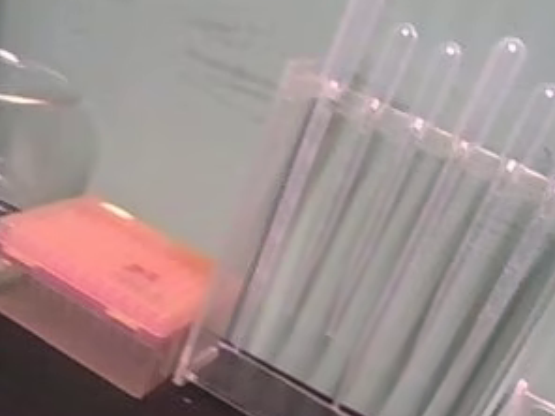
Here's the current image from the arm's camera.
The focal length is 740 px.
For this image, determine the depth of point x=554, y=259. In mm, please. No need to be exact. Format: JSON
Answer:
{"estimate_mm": 372}
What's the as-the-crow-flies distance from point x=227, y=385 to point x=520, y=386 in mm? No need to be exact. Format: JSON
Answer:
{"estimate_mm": 160}
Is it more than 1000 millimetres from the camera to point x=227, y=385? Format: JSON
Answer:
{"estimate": false}
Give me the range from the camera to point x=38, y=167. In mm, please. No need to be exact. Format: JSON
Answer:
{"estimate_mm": 412}
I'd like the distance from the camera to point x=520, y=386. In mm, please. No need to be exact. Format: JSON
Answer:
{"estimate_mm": 383}
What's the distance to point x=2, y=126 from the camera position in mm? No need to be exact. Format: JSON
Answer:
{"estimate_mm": 386}
